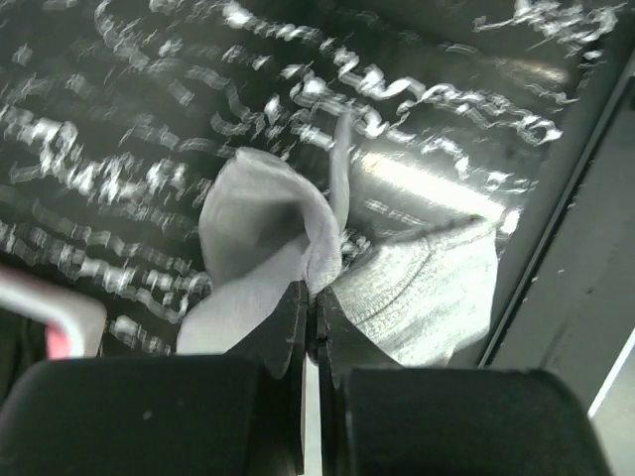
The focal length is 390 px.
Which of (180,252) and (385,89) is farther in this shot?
(180,252)

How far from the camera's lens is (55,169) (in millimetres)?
434

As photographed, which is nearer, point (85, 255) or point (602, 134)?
point (602, 134)

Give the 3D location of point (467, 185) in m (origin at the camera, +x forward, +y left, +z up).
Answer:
(0.408, -0.158, 0.059)

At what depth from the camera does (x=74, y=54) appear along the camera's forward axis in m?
0.414

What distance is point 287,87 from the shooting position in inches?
15.95

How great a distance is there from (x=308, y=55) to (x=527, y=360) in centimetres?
40.9

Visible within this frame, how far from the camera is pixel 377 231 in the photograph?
42.1 centimetres

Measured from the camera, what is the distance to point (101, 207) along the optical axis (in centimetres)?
43.7

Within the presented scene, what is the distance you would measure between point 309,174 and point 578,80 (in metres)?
0.289

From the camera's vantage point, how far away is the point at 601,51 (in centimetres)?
38.1

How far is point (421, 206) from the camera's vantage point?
16.31 inches

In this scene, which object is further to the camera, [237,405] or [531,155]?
[531,155]

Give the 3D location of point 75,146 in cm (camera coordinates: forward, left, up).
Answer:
(42.9, 27.2, 10.7)

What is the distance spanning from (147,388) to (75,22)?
0.514 m

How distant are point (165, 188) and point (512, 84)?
38.4cm

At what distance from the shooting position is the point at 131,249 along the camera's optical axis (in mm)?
442
